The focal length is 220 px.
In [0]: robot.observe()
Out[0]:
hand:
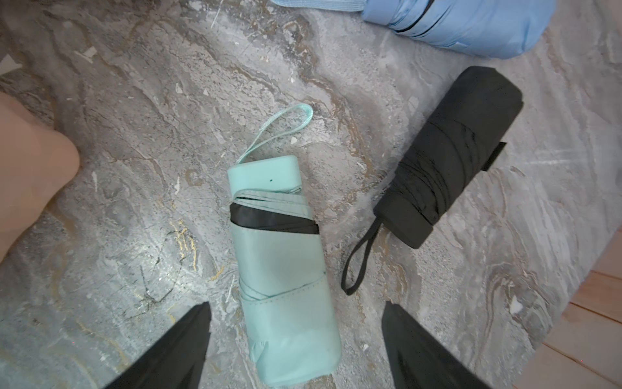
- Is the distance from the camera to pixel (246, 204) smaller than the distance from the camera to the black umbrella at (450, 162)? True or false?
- True
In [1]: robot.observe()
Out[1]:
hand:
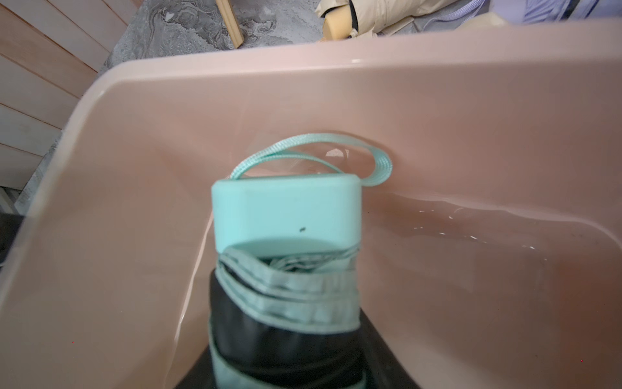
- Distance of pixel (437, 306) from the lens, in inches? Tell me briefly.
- The depth is 6.5 inches.
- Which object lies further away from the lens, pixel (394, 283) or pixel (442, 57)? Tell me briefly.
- Pixel (394, 283) sits farther back.
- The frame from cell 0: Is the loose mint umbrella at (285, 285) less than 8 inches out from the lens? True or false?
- True
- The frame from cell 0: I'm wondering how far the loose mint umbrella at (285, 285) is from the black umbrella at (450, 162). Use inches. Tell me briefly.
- Roughly 6.5 inches in a straight line.
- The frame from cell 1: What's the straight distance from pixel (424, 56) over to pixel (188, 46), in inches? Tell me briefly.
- Roughly 15.8 inches in a straight line.
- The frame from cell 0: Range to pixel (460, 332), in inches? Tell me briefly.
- About 9.5 inches from the camera.
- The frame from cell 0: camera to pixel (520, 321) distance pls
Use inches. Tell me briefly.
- I'd estimate 10.3 inches.
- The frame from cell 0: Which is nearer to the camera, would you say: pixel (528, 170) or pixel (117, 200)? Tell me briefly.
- Pretty sure it's pixel (117, 200).
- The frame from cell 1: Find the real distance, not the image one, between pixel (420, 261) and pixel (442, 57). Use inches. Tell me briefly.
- Around 6.1 inches.
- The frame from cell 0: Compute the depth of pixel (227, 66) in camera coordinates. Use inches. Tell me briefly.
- About 6.8 inches from the camera.
